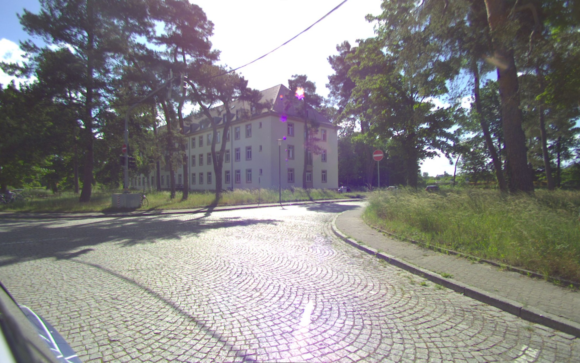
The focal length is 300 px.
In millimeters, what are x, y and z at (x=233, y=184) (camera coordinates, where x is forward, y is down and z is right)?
(50449, 679, -8769)

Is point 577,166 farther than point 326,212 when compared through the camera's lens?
Yes

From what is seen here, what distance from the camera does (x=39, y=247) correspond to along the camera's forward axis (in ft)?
26.2

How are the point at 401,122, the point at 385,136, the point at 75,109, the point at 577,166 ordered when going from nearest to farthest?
the point at 401,122 < the point at 385,136 < the point at 75,109 < the point at 577,166

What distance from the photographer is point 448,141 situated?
65.7 feet

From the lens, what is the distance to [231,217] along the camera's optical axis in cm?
1605

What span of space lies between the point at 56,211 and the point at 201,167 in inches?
1548

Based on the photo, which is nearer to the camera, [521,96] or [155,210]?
[521,96]

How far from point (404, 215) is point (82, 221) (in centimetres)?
1431

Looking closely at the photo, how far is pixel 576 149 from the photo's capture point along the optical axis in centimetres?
6964

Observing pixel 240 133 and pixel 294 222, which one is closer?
pixel 294 222

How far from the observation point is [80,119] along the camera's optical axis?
2187 cm

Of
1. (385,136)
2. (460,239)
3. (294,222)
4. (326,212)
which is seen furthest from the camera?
(385,136)

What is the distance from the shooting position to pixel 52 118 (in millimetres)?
19822

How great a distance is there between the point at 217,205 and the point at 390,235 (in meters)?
15.9

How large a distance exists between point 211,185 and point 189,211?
3649 cm

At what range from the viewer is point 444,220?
767 centimetres

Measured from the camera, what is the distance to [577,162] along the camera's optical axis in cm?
7102

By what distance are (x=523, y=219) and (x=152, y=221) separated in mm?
13486

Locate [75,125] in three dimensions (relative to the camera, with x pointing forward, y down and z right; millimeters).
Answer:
(21330, -3784, -14872)

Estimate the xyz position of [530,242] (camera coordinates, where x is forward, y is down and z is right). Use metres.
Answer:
(5.61, 1.12, 4.56)

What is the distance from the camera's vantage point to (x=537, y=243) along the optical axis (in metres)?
5.15

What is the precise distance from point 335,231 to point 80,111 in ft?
73.2
